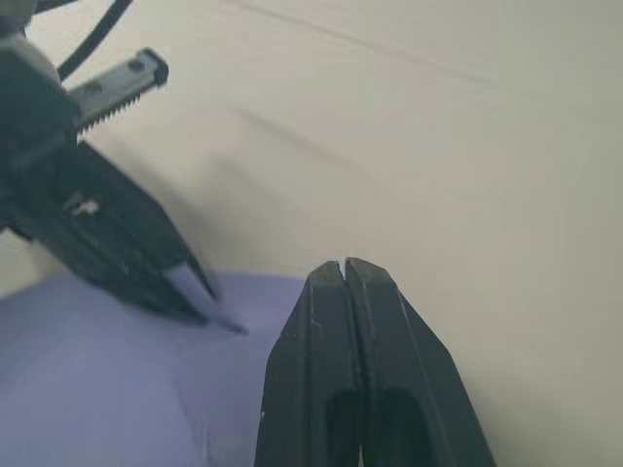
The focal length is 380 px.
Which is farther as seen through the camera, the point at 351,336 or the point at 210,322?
the point at 210,322

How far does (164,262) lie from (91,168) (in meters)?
0.04

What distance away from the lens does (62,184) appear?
0.388ft

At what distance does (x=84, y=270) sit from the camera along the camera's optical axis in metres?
0.12

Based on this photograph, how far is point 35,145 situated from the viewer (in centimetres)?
11.3

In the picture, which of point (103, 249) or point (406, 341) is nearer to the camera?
point (406, 341)

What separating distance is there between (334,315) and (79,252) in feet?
0.31

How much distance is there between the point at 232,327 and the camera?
126mm

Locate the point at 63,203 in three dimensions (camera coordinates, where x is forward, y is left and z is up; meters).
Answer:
(0.118, 0.078, 0.008)

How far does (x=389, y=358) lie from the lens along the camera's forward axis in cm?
6.2

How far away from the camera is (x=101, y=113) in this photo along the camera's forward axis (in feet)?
0.41

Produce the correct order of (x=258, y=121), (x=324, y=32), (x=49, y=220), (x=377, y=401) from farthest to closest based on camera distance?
(x=324, y=32), (x=258, y=121), (x=49, y=220), (x=377, y=401)

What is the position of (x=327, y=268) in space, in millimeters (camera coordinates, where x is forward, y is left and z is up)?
(89, -4, -9)

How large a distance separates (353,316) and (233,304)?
0.231ft

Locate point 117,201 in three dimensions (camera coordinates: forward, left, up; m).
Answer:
(0.121, 0.063, 0.009)

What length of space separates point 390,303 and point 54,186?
0.11 metres

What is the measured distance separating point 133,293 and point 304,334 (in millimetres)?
80

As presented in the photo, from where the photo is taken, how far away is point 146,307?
0.12m

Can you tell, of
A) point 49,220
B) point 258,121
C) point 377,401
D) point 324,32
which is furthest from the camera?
point 324,32

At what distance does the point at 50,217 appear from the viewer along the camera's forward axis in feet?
0.38

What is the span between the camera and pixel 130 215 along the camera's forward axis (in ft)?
0.40

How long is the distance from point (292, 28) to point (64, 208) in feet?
0.82

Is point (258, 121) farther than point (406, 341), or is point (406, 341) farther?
point (258, 121)
